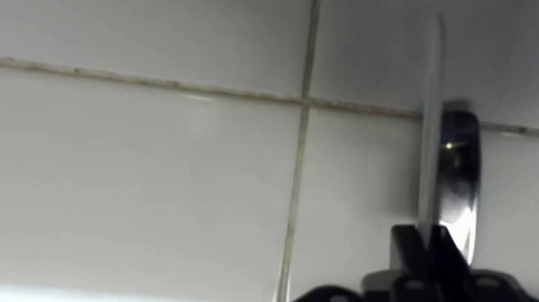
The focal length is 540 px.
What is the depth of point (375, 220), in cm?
18.4
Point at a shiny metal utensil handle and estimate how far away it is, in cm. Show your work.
Position in the image: (450, 149)
Edges: (422, 139), (479, 141)
Size in pixels = sqrt((479 - 422)**2 + (141 - 139)**2) = 57 px
True size ~ 1.8 cm
Depth = focal length * true size / size in pixels = 540 * 1.8 / 57 = 17.1 cm
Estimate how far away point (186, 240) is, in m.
0.185
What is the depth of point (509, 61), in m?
0.167
